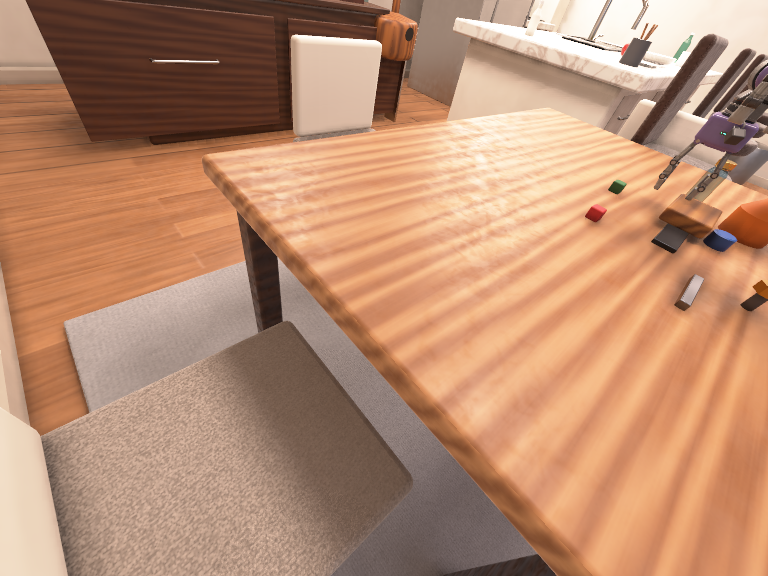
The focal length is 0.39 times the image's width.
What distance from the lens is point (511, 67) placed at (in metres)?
2.143

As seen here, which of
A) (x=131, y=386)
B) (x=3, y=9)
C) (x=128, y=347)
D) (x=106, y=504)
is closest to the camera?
(x=106, y=504)

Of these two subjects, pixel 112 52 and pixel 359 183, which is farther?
pixel 112 52

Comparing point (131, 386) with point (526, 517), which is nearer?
point (526, 517)

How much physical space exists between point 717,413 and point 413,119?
3.616m

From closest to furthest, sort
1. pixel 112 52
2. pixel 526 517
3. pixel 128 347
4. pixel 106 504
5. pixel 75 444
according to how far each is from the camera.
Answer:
pixel 526 517, pixel 106 504, pixel 75 444, pixel 128 347, pixel 112 52

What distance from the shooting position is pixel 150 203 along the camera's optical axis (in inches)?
66.74

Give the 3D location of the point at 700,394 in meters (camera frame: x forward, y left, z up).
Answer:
(0.436, -0.434, -0.146)

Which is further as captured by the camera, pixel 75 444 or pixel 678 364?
pixel 75 444

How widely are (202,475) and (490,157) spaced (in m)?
1.001

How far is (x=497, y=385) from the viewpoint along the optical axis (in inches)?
15.39

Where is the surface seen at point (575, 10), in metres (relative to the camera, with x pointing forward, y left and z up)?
(4.651, -2.799, 4.057)

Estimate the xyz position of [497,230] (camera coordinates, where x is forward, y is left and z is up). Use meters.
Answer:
(0.649, -0.232, 0.117)

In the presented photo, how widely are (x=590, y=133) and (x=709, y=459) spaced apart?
136.2 cm

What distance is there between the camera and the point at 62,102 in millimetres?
2328

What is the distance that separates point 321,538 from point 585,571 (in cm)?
35.3

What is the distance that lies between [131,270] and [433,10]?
4285 mm

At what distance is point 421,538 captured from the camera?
863 millimetres

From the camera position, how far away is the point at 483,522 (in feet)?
2.997

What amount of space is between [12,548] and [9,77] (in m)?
3.642

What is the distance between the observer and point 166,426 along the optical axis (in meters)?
0.539

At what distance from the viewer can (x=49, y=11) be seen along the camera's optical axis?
1.492 meters

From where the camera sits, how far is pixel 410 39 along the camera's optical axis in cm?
264.1
